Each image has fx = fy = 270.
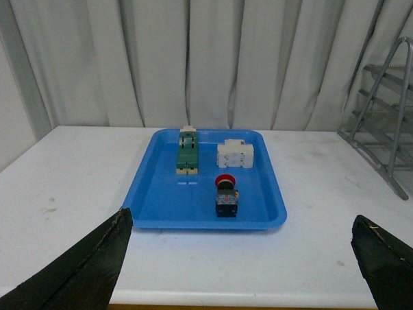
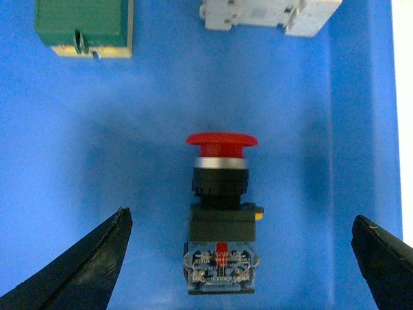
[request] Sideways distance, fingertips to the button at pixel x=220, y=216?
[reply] Left: 0.2 in
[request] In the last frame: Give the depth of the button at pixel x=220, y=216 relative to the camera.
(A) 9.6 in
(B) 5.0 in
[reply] B
